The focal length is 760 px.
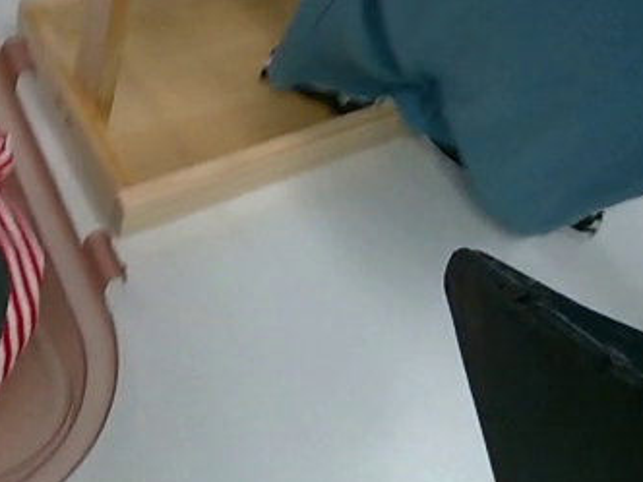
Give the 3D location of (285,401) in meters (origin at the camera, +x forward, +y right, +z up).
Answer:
(0.584, -0.028, -0.120)

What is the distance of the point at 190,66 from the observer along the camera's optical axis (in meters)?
0.715

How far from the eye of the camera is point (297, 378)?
0.596 m

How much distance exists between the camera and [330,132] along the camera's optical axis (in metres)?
0.671

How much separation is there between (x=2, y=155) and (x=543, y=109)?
1.226 feet

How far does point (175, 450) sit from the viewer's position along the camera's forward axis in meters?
0.541

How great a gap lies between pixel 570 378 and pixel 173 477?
47.4 centimetres

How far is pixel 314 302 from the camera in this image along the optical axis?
63.4 cm

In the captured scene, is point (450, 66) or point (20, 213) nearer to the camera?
point (20, 213)

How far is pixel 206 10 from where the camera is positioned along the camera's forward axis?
0.759 meters

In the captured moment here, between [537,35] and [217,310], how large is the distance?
0.311 m

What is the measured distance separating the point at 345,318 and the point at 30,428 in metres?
0.260

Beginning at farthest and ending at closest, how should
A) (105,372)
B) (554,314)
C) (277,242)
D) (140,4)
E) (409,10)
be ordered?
(140,4), (277,242), (409,10), (105,372), (554,314)

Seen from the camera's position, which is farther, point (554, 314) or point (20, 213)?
point (20, 213)

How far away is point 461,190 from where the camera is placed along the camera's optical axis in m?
0.746

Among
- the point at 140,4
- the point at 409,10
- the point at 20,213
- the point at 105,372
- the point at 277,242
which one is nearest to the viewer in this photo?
the point at 105,372

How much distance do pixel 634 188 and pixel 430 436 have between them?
0.237 meters

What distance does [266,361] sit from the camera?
0.596 meters

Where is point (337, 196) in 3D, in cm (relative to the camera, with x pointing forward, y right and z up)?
(69.5, 1.4, 4.2)

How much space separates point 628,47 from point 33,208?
1.279 feet

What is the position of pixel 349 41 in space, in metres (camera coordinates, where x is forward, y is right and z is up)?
(0.612, 0.023, 0.164)

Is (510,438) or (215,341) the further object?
(215,341)

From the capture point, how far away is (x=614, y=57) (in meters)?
0.462
